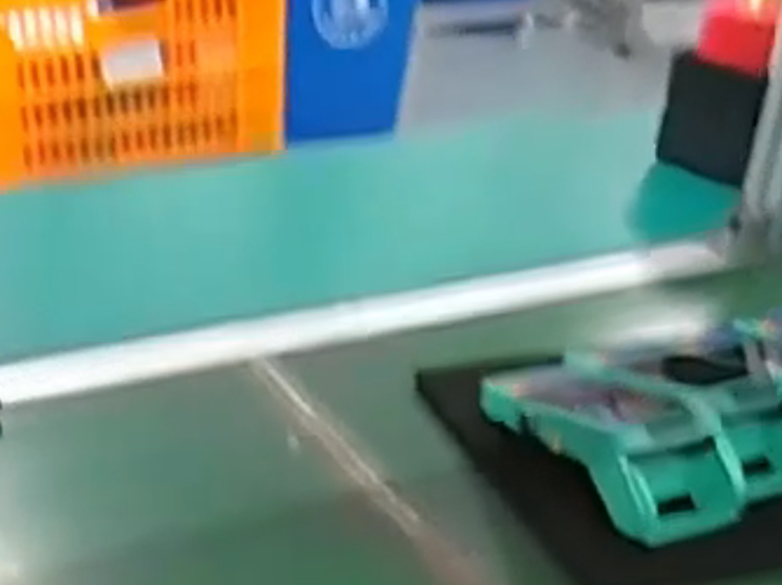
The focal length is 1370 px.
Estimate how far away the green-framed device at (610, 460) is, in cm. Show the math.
Edges: (533, 367), (721, 528)
Physical size ≈ 15.1 cm
Size in the image = sqrt((721 - 533)^2 + (528 - 367)^2) = 248 px
Distance from the camera = focal length * physical size / size in the image = 1370 * 15.1 / 248 = 83.4 cm
